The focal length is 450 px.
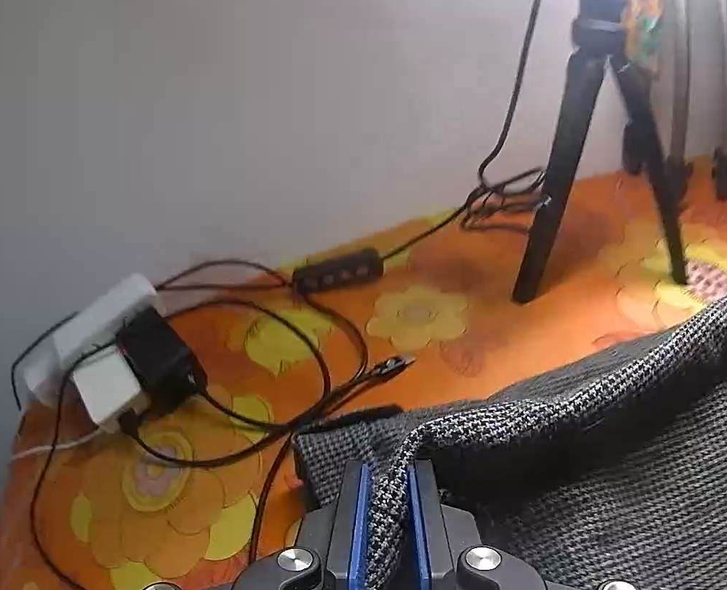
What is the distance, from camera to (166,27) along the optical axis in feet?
0.836

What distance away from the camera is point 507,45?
0.315m

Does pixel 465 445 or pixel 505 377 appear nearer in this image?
pixel 465 445

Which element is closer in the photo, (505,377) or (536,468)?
(536,468)

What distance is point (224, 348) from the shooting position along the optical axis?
1.077ft

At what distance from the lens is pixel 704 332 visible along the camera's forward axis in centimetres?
12.0

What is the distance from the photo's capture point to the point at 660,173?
221mm

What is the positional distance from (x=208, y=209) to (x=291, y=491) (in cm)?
23.3

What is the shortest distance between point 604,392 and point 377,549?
79 mm

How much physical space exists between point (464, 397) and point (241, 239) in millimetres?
230

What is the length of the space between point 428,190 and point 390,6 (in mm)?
165

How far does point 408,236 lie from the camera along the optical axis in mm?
375

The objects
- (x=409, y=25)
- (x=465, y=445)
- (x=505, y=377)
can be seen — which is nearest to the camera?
(x=465, y=445)

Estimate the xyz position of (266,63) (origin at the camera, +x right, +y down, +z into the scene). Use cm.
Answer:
(-7.2, -17.2, 29.1)

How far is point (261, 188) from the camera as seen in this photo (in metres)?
0.346

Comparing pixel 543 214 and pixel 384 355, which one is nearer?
pixel 543 214

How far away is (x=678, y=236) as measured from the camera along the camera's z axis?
241mm

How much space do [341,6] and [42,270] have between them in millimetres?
330

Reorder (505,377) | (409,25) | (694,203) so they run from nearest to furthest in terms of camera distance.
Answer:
(505,377), (409,25), (694,203)

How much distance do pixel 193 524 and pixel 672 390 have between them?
0.244m

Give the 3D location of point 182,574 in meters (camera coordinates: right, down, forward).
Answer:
(-0.102, 0.147, 0.191)

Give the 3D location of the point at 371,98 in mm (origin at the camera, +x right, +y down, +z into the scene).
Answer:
(5, -155, 325)

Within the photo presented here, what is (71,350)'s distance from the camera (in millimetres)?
276
